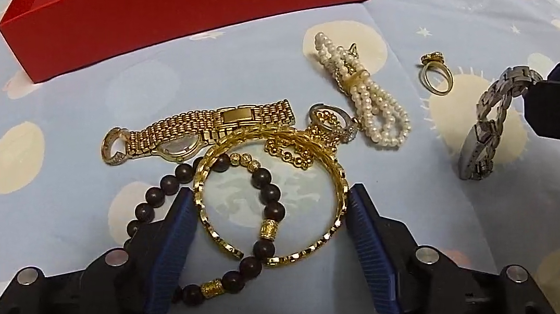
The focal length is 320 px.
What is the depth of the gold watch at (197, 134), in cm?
14.8
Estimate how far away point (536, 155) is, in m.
0.13
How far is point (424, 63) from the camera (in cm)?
16.8
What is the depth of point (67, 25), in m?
0.14
